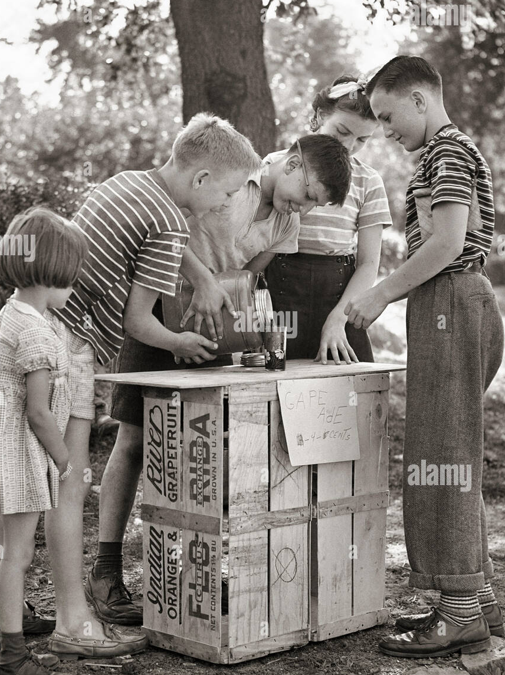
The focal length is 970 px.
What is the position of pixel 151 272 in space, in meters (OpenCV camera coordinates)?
(-0.35, -0.23, 3.41)

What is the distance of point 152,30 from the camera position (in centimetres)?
1082

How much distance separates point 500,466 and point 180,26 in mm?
4263

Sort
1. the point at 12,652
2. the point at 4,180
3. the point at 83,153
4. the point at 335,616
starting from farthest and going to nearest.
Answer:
the point at 83,153, the point at 4,180, the point at 335,616, the point at 12,652

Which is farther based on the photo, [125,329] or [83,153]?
[83,153]

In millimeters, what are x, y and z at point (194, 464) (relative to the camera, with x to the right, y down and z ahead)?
(-203, 446, 3384)

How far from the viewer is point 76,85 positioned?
16.9 m

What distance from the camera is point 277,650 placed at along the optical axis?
352 centimetres

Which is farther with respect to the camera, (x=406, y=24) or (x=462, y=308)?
(x=406, y=24)

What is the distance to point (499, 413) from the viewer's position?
9.04 meters

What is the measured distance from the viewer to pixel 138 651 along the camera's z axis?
349 cm

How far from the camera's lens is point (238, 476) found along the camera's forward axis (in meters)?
3.34

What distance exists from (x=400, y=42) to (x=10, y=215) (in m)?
15.7

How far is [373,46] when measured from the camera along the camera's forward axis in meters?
25.6

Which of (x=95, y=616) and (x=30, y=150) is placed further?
(x=30, y=150)

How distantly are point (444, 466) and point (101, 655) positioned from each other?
1400mm

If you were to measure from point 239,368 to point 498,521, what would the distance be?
9.52 ft

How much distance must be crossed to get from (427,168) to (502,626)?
1805 mm

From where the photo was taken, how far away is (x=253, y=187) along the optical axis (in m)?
3.82

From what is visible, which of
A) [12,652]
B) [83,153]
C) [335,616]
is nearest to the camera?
[12,652]

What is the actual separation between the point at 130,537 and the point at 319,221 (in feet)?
7.38

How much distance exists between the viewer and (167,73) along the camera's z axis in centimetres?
1314

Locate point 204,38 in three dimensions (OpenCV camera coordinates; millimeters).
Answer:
(-373, -2330, 7568)
